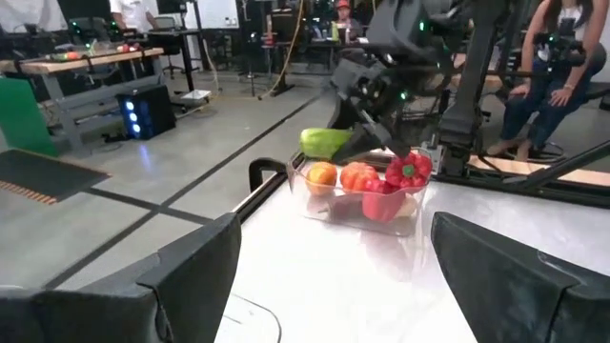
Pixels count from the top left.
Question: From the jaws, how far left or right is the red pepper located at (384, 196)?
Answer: right by 11.6 centimetres

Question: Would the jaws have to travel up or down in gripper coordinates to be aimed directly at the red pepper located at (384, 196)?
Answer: down

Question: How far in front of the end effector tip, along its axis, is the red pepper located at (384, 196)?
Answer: 37.7 centimetres

